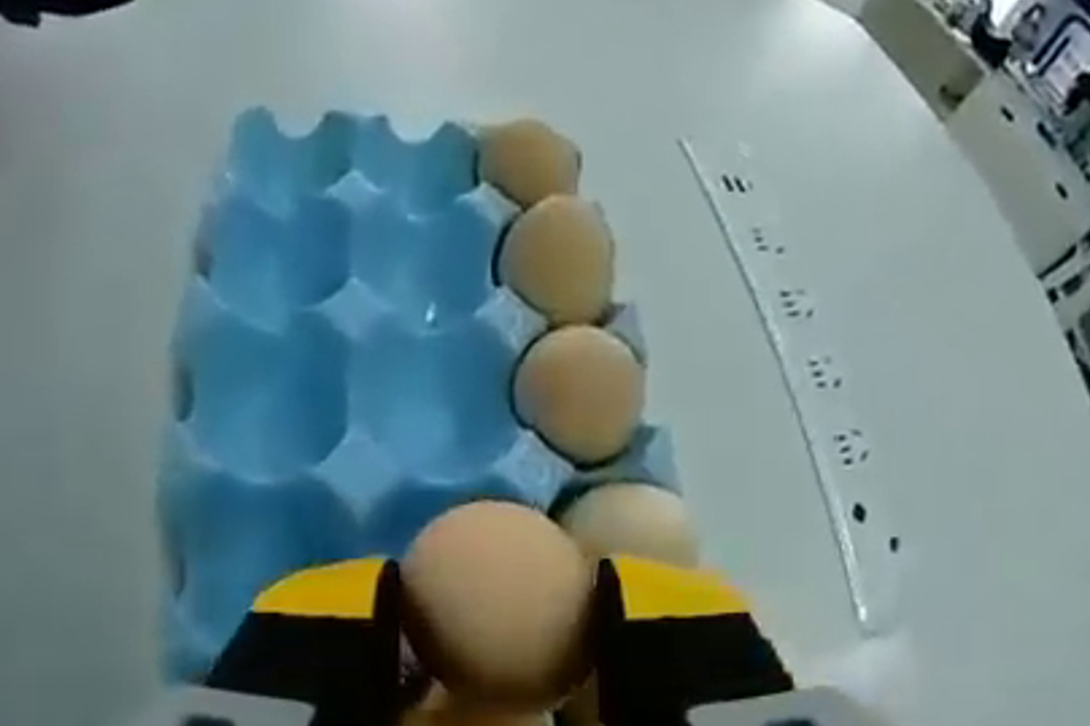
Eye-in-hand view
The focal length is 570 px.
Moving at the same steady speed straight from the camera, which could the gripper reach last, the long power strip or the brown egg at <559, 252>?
the long power strip
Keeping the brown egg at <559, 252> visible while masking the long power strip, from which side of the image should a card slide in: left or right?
right
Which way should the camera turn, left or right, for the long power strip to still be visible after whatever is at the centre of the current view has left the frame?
right
